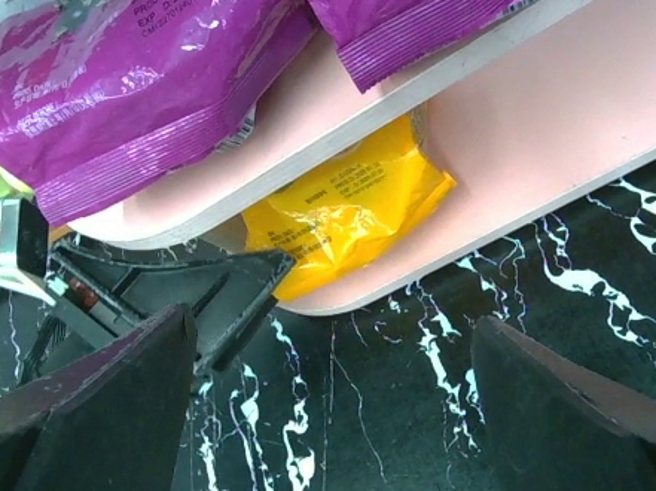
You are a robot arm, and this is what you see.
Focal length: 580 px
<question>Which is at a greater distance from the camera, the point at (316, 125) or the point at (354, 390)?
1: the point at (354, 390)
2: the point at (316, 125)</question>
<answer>1</answer>
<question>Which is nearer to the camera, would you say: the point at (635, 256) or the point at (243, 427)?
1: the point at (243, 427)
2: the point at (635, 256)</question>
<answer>2</answer>
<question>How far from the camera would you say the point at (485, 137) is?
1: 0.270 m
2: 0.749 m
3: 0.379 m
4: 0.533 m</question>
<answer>3</answer>
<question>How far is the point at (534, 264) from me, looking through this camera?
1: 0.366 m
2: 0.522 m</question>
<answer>1</answer>
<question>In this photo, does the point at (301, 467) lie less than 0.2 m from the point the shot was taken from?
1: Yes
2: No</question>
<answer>2</answer>
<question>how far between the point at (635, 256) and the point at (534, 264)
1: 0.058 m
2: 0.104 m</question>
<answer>1</answer>
